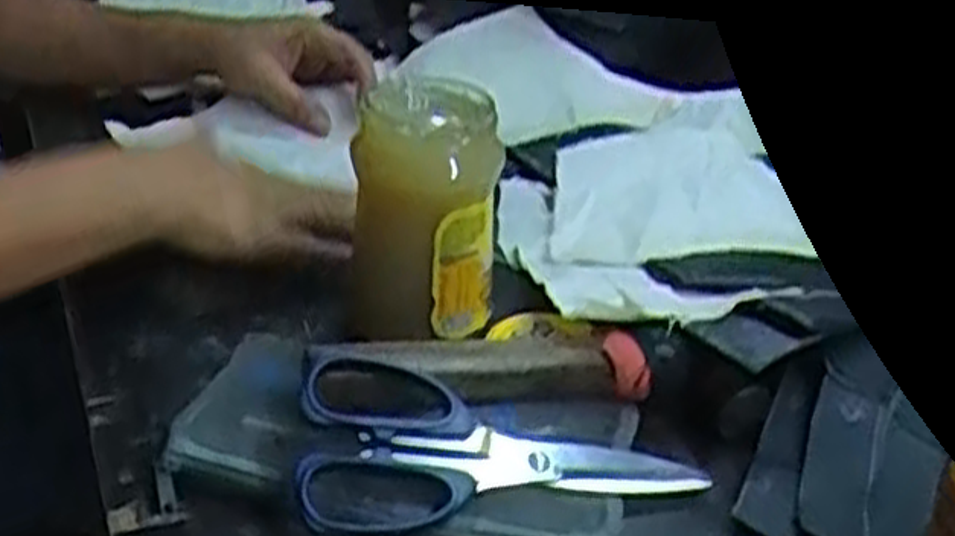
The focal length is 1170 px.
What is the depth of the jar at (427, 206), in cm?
58.4
